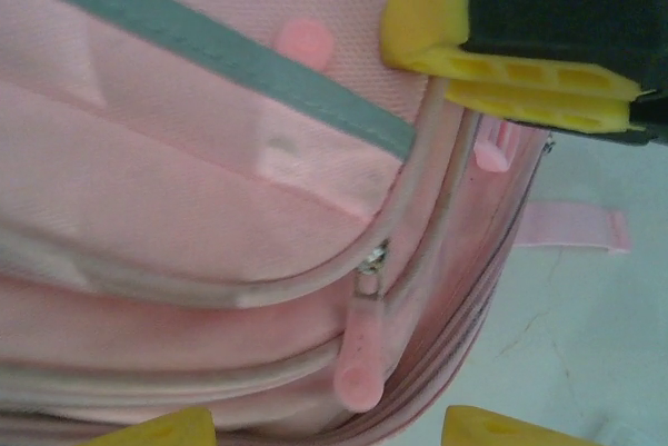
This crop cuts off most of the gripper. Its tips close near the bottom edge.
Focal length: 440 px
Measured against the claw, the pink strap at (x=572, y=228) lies right.
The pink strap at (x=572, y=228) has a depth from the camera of 10.0 inches.
